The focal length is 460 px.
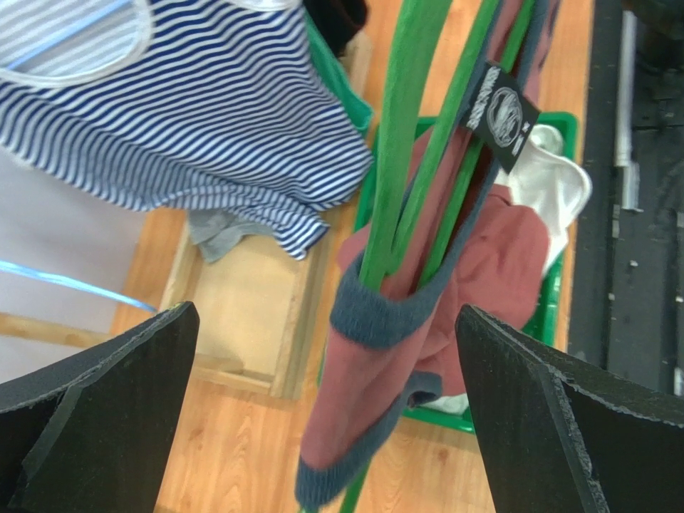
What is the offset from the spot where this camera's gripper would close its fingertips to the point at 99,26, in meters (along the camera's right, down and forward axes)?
(-0.200, -0.215, 0.235)

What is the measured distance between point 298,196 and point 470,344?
0.496m

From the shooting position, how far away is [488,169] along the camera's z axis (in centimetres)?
22.0

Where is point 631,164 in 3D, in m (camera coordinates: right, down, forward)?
(0.342, -0.109, 0.552)

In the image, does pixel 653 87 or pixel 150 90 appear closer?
pixel 150 90

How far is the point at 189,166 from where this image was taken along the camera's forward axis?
1.789 ft

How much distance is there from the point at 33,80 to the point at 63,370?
441 millimetres

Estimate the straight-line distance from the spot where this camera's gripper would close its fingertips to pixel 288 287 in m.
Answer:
0.529

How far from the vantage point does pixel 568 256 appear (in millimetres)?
542

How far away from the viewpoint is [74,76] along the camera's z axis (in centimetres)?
41.8

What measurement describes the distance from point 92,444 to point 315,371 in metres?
0.550

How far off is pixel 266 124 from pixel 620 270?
16.87 inches

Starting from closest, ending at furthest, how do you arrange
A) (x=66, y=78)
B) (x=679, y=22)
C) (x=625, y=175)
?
1. (x=66, y=78)
2. (x=679, y=22)
3. (x=625, y=175)

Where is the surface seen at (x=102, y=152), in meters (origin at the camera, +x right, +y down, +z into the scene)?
(-0.264, -0.114, 0.500)

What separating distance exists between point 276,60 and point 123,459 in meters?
0.408

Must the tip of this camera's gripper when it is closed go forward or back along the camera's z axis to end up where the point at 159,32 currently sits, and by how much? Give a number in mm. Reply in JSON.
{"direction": "forward", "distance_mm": 241}

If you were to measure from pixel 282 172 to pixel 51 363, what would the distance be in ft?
1.581

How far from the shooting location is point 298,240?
1.976 ft

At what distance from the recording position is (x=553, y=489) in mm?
87

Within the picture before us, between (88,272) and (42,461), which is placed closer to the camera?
(42,461)

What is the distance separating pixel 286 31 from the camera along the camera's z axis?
0.410m

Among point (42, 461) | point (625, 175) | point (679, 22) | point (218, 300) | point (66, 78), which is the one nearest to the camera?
point (42, 461)

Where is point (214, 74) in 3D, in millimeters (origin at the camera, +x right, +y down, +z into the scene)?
(-121, -173, 436)

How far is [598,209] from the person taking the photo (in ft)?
1.829

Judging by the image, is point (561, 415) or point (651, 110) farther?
point (651, 110)

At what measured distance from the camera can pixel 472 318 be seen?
139mm

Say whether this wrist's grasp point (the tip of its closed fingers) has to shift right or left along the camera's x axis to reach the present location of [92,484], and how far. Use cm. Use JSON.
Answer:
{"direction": "left", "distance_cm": 4.1}
